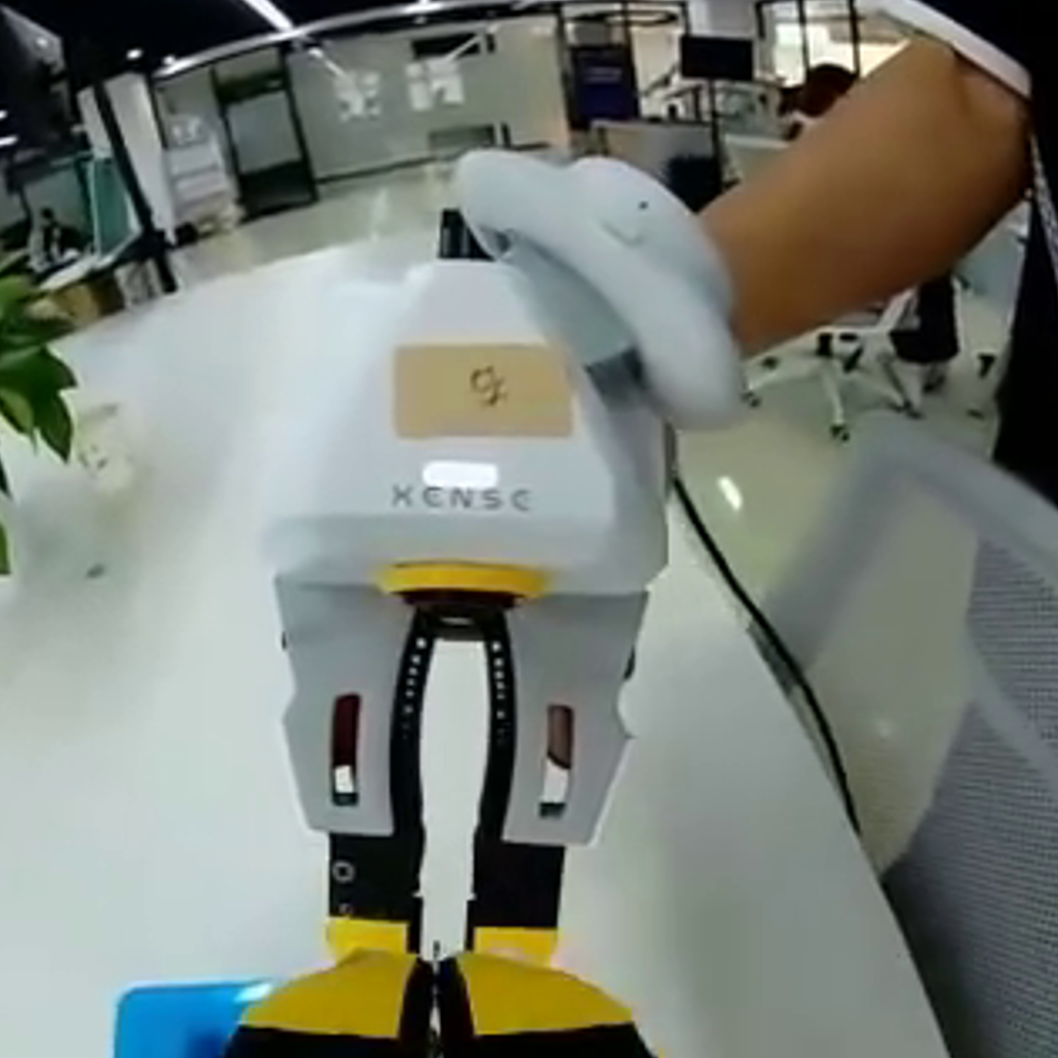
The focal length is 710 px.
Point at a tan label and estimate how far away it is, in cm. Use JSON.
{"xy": [458, 387], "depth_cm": 9.6}
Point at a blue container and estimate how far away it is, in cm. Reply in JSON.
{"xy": [172, 1026], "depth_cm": 26.0}
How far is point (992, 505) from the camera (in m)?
0.256
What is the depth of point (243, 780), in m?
0.391
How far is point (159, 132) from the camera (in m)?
4.326
